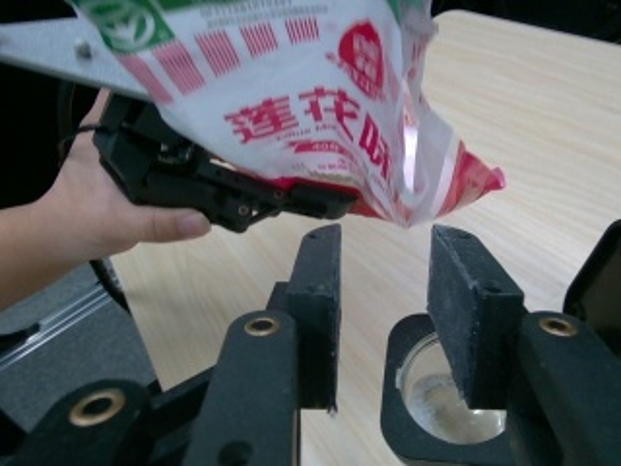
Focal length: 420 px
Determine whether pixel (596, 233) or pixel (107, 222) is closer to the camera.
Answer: Pixel (107, 222), it seems.
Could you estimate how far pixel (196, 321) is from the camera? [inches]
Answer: Close to 14.9 inches.
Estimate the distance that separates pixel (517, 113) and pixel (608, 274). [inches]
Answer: About 13.0 inches, straight-line.
